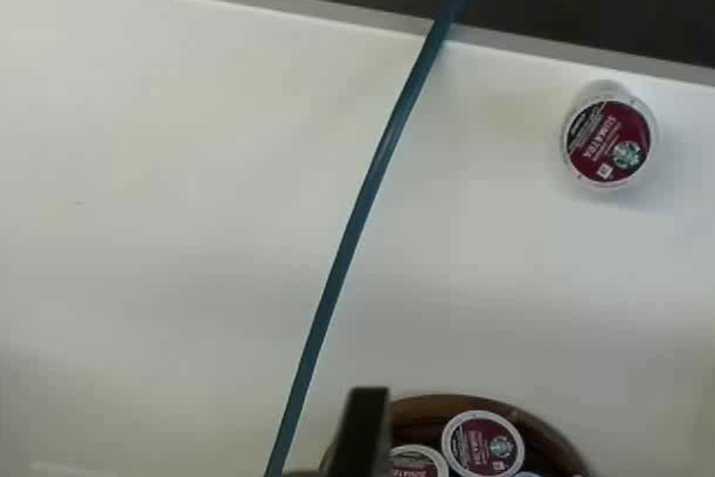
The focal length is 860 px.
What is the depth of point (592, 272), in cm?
46.9
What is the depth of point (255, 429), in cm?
54.2
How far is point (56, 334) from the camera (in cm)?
51.8
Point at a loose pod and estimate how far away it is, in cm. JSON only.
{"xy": [610, 142], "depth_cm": 41.8}
